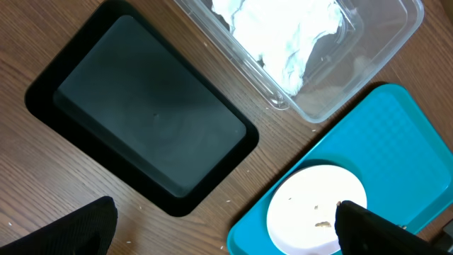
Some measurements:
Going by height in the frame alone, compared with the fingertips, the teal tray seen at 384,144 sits higher.
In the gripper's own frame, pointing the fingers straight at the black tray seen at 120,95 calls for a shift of 156 mm to the left and 31 mm down.
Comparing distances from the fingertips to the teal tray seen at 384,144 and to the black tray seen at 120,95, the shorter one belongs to the black tray.
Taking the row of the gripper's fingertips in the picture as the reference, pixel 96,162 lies above it.
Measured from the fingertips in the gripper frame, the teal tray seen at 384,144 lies 285 mm to the right, 136 mm down and 290 mm forward.
